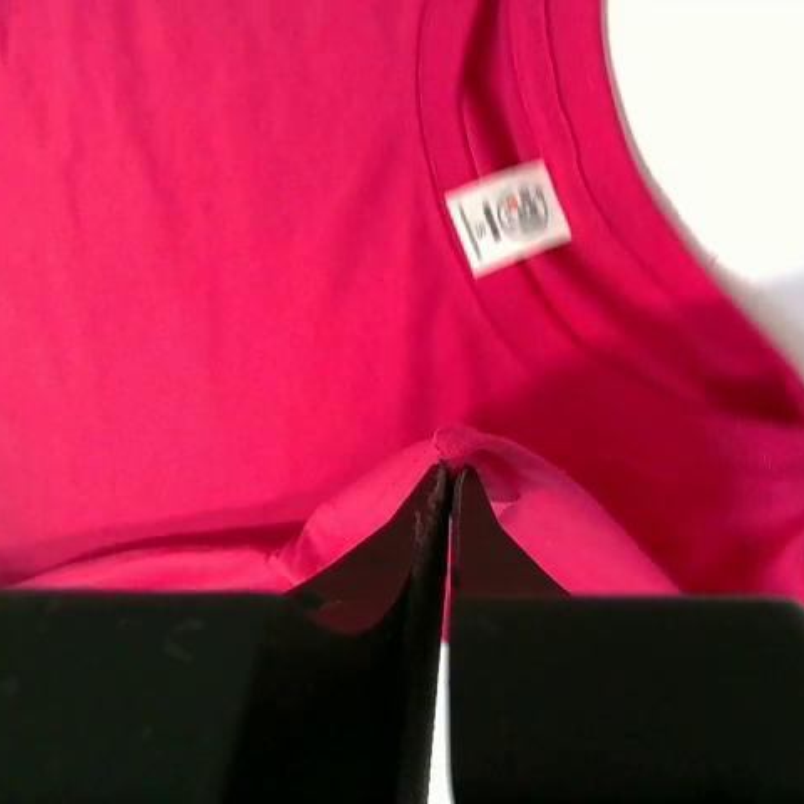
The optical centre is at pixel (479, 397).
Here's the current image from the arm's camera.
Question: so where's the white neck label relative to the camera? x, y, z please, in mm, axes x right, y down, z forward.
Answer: (9, -61, 219)

